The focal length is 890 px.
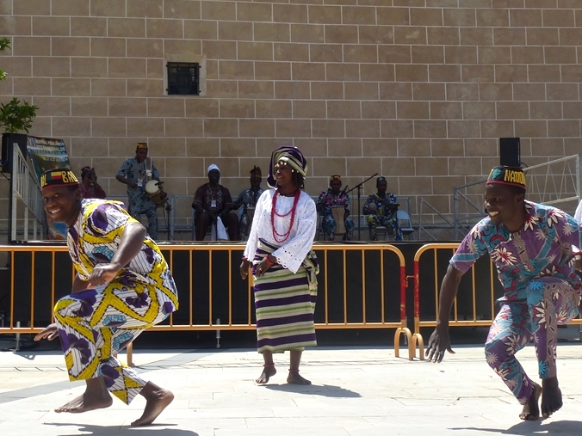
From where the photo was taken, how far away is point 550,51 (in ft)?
52.3

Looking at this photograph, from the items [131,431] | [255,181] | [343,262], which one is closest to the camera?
[131,431]

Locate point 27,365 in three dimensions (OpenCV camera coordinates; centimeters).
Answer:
(-252, 140, 841)

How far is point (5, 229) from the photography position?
46.8 feet

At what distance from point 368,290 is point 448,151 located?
5.79 meters

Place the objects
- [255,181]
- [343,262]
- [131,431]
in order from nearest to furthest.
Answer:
[131,431] → [343,262] → [255,181]

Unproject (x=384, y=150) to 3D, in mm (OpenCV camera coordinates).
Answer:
(1629, -1172, 15479)

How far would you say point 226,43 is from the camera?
595 inches

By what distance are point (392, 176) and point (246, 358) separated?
727 centimetres

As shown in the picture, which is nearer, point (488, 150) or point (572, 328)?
point (572, 328)

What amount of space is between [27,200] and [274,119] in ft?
14.9

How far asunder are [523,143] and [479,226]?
1163 cm

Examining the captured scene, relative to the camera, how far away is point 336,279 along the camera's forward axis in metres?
10.5

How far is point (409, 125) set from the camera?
613 inches

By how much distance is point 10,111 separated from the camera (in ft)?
41.8

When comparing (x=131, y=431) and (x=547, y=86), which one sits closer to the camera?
(x=131, y=431)

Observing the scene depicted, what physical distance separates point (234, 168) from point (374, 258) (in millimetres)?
4988

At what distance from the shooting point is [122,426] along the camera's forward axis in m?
4.67

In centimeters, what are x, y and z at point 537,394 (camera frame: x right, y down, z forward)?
(130, 93, 471)

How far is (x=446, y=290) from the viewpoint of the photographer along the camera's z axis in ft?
15.5

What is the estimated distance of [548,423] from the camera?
463 centimetres

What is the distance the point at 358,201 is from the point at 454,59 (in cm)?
347

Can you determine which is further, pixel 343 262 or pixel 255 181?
pixel 255 181
